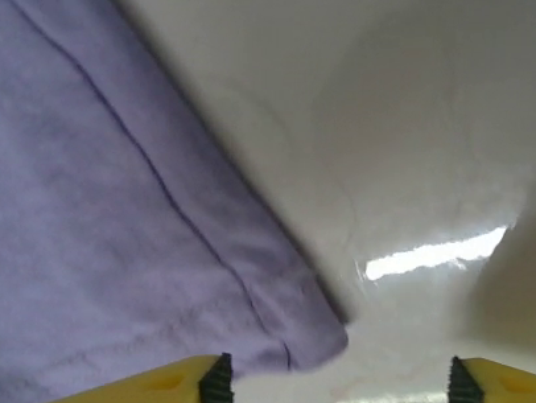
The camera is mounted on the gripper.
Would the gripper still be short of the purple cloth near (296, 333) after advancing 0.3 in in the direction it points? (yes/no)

yes

